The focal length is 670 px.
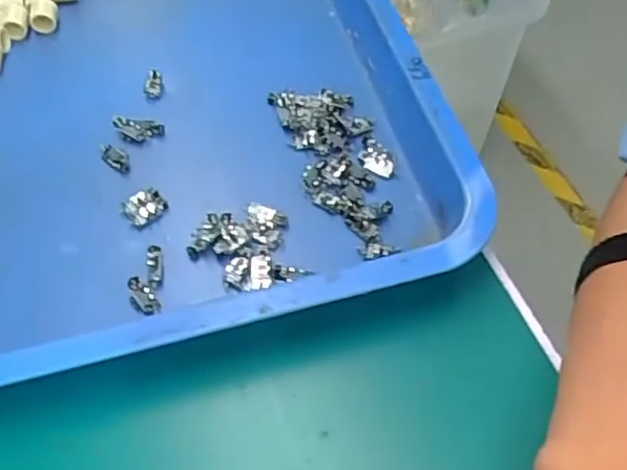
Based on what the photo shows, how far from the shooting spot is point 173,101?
18.41 inches

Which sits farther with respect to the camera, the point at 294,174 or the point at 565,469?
the point at 294,174

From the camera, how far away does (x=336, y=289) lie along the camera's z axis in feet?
1.121

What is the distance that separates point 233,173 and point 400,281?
14.2cm

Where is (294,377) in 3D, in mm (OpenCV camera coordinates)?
(-11, 82, 386)

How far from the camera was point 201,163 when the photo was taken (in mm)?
431

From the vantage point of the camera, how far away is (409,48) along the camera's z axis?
1.447 ft

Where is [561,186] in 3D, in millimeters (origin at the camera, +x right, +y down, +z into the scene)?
(508, -100, 1394)

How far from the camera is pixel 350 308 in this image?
1.148 feet

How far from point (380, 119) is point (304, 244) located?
0.110 m

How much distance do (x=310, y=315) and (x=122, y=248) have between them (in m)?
0.131

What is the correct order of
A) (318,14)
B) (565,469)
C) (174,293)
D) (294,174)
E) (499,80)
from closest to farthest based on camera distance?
(565,469)
(174,293)
(294,174)
(318,14)
(499,80)

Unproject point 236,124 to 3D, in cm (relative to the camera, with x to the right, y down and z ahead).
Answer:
(-5.1, -7.4, 45.0)

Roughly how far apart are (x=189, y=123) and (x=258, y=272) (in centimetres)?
13.0

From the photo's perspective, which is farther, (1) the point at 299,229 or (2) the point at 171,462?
(1) the point at 299,229

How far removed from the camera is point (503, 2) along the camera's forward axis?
1184 millimetres

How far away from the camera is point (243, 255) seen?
0.389 m

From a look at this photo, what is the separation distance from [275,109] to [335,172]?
0.224 feet

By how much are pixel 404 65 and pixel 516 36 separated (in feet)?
2.780

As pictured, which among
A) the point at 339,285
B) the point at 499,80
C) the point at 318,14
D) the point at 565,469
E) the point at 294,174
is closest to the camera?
the point at 565,469

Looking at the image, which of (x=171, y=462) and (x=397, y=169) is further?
(x=397, y=169)

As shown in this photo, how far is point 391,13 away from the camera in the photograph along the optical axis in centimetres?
46.0

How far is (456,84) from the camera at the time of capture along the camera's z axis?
1.343 metres
